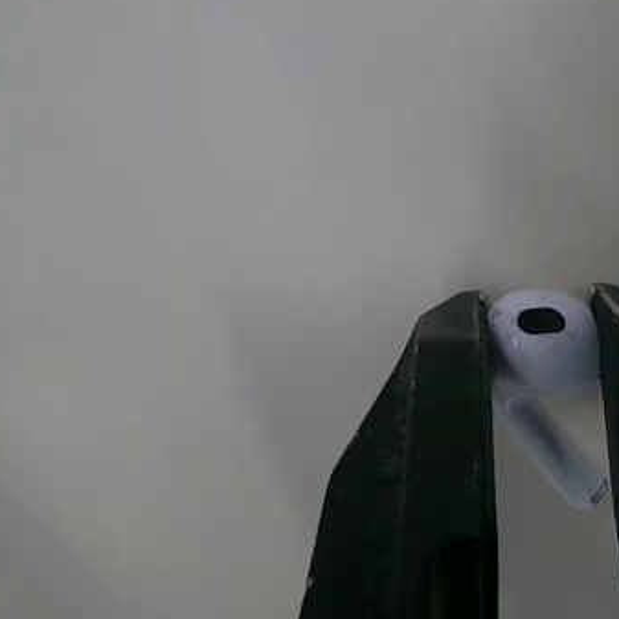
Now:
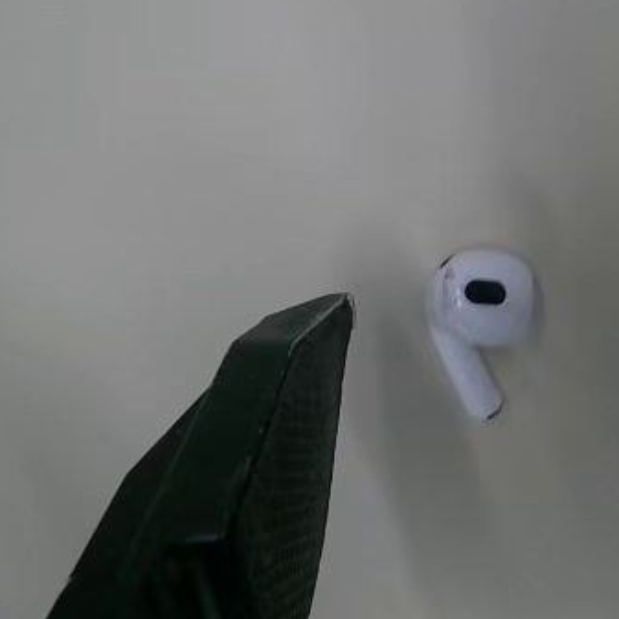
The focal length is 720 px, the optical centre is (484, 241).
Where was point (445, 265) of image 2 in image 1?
moved
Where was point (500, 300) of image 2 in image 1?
moved
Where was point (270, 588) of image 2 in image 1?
on the gripper
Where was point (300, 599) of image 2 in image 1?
on the gripper
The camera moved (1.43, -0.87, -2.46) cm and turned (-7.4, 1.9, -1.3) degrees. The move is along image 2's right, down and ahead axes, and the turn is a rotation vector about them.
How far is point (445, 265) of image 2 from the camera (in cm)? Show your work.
Match in image 1: it moved, so can't triangulate
Depth ≈ 11.3 cm
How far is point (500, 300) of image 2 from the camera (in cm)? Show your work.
Match in image 1: it moved, so can't triangulate
Depth ≈ 11.1 cm
